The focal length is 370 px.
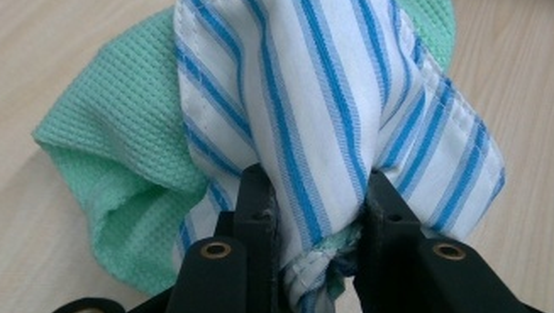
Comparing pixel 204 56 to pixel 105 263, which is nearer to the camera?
pixel 204 56

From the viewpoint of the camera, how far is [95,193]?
0.13m

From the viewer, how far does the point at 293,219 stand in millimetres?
85

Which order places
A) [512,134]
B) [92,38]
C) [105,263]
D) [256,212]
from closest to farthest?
[256,212] < [105,263] < [92,38] < [512,134]

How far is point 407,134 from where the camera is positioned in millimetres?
105

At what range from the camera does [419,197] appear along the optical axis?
104mm

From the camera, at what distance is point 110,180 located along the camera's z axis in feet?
0.42

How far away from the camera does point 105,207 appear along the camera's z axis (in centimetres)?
12.4

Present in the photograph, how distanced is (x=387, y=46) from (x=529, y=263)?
0.15 metres

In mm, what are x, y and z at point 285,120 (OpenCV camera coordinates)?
(2, -8, 87)

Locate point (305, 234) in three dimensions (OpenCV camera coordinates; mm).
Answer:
(7, 18, 84)

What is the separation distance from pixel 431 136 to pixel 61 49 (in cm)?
16.9

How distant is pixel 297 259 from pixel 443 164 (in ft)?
0.17

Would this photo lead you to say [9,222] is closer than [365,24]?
No

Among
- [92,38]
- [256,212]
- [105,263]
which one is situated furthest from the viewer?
[92,38]

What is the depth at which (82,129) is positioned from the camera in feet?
0.37

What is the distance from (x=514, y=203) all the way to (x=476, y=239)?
33mm

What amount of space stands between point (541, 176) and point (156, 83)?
0.20 metres

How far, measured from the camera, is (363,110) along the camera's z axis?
87 millimetres

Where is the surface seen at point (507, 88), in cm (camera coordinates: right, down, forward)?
(13.8, -4.0, 22.0)

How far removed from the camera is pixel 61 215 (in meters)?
0.15

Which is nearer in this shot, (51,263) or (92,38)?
(51,263)
